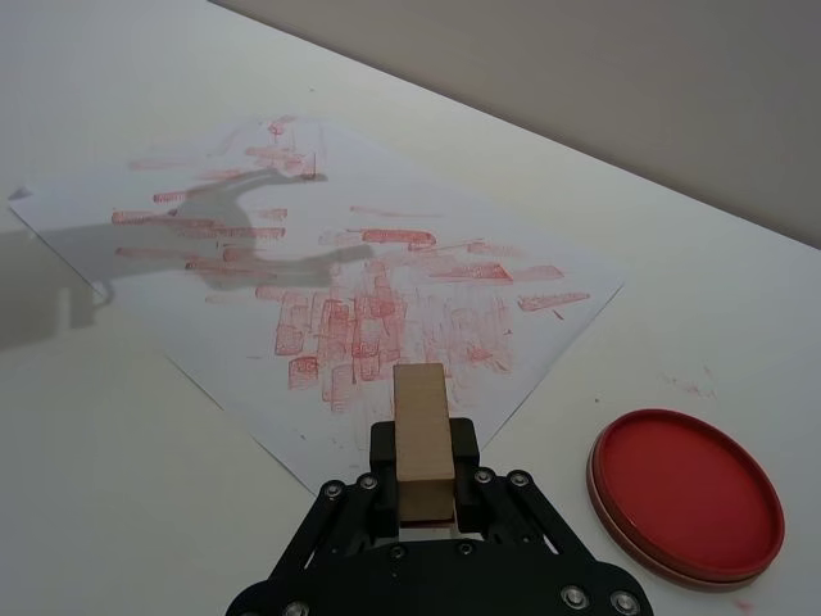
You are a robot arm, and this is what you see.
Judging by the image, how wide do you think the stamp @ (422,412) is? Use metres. Just about 0.018 metres.
